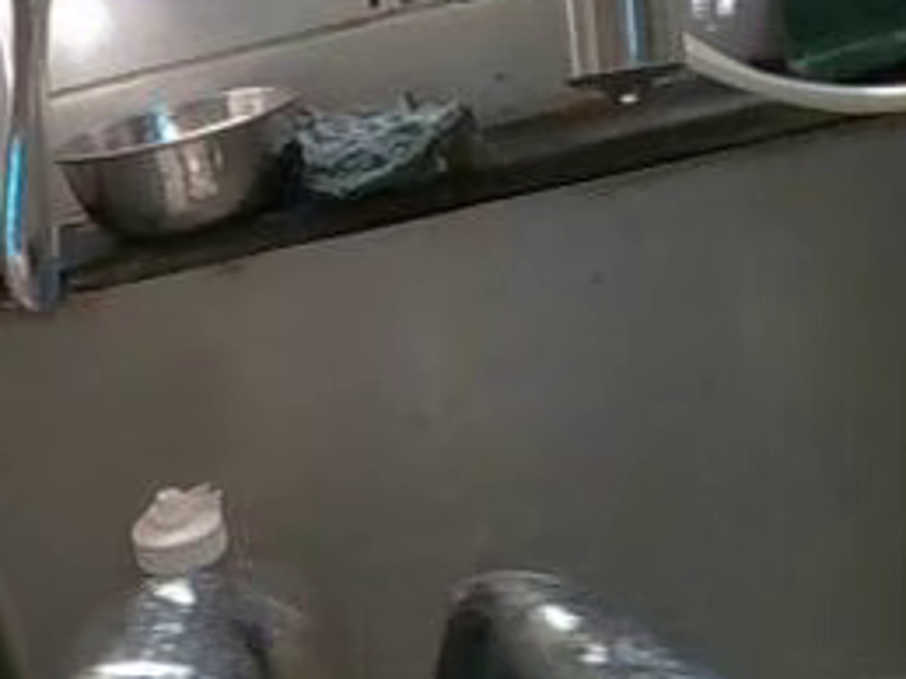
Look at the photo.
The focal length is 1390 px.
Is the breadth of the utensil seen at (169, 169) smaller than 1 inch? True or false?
False.
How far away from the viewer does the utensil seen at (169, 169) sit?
44.8 centimeters.
